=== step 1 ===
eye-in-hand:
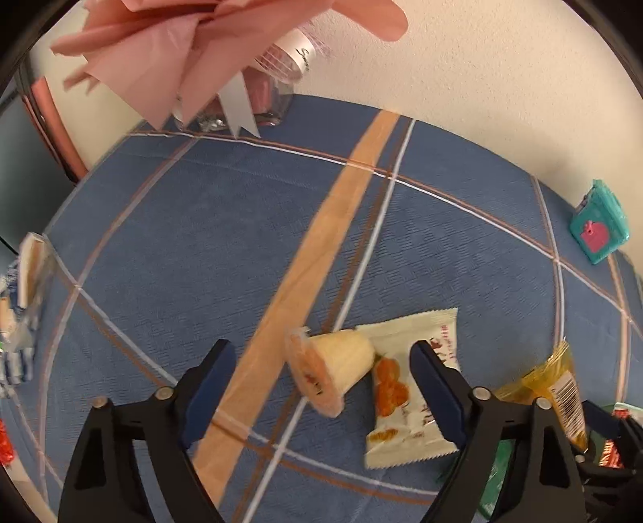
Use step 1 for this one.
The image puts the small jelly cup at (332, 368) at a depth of 103 millimeters.
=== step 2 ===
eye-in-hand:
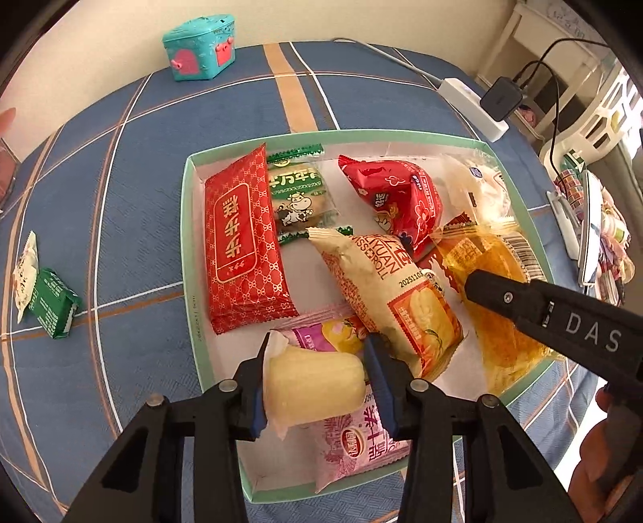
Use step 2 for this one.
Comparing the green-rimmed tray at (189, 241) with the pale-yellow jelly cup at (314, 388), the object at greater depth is the green-rimmed tray.
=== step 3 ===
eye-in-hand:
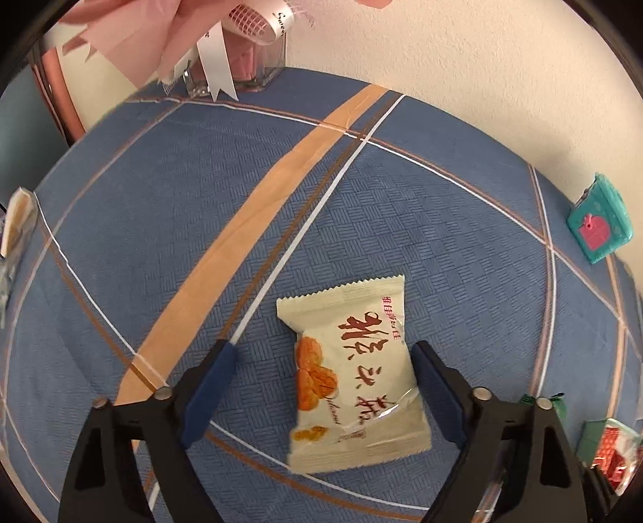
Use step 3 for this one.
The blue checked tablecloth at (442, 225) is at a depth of 152 millimeters.
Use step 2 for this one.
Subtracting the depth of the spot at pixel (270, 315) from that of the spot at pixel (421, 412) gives -67 millimeters.
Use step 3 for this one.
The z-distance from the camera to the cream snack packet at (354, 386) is 97 millimeters.
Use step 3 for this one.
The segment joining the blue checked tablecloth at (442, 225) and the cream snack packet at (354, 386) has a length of 120 millimeters.
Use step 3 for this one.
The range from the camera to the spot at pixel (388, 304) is 114 millimeters.
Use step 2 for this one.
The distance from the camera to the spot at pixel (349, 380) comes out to 97 millimeters.
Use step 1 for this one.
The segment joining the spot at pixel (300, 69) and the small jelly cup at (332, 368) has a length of 204 millimeters.
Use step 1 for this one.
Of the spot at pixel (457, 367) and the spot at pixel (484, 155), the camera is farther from the spot at pixel (484, 155).
